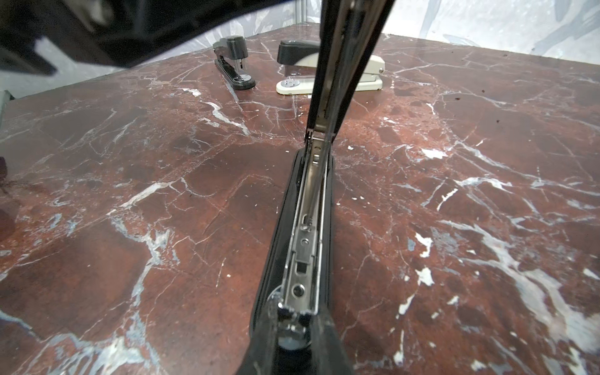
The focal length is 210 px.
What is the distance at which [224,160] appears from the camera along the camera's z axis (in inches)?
8.48

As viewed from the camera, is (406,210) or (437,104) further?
(437,104)

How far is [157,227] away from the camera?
16.4 centimetres

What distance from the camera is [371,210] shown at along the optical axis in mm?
163

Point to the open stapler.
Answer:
(307,246)

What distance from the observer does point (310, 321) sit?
7.6 cm

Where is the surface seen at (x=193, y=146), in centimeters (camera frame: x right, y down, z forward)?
(-11.0, -4.5, 23.7)

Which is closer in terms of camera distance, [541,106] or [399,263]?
[399,263]

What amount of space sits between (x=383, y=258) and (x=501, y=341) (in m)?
0.063

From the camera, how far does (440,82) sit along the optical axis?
0.312 metres

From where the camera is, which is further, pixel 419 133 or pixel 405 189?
pixel 419 133

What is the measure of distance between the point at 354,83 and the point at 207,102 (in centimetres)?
27.4

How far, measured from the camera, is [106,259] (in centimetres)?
14.8

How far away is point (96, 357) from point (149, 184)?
0.416ft

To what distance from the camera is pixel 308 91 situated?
1.015 feet

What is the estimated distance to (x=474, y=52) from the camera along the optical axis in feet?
1.274

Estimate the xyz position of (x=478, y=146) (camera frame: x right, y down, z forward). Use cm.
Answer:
(18.3, -3.9, 20.8)

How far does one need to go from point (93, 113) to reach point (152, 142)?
14.8cm
